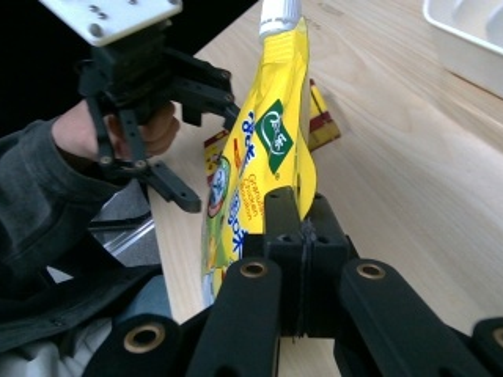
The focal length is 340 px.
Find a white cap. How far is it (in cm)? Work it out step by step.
Position in the image: (279, 19)
Edges: (261, 20), (299, 20)
Apparent size = 299 - 261 = 38 px
Physical size ≈ 1.8 cm
Distance from the camera = focal length · physical size / apparent size = 340 · 1.8 / 38 = 16.1 cm
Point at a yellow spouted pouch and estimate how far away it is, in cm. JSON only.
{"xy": [266, 161], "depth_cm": 12.9}
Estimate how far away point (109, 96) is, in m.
0.24
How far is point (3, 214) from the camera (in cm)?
35.6
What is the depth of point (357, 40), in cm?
33.5
